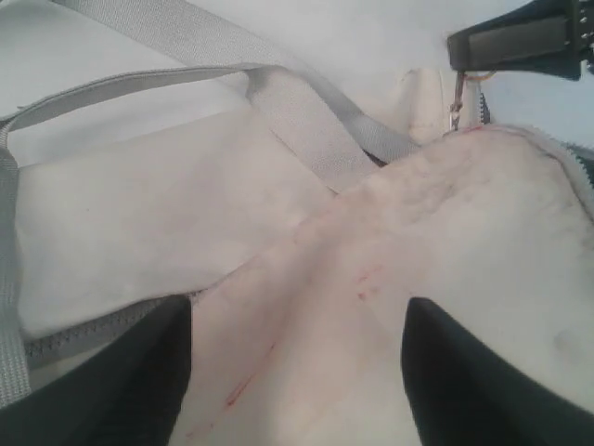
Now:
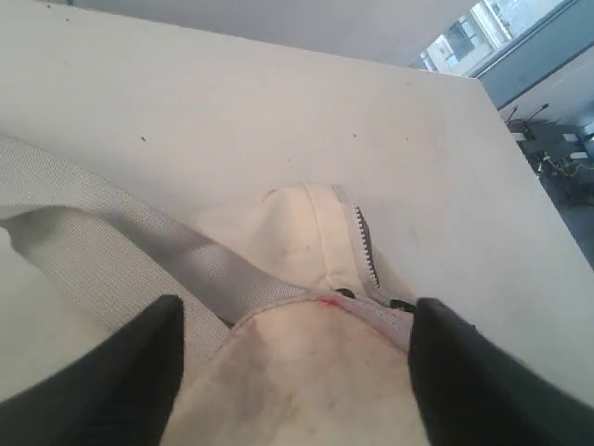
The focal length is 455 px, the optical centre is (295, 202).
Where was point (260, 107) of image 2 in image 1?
out of view
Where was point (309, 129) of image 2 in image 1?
out of view
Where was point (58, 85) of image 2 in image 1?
out of view
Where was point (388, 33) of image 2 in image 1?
out of view
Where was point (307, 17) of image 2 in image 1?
out of view
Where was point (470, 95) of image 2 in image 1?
out of view
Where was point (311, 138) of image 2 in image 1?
out of view
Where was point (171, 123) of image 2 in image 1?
out of view
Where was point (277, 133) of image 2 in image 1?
out of view
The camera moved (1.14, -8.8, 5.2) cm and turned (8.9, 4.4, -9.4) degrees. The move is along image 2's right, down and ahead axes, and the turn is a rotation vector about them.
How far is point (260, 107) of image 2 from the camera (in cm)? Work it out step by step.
Same point in image 1: out of view, so can't triangulate
Estimated depth ≈ 39.9 cm
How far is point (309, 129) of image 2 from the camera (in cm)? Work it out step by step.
Same point in image 1: out of view, so can't triangulate
Estimated depth ≈ 42.3 cm
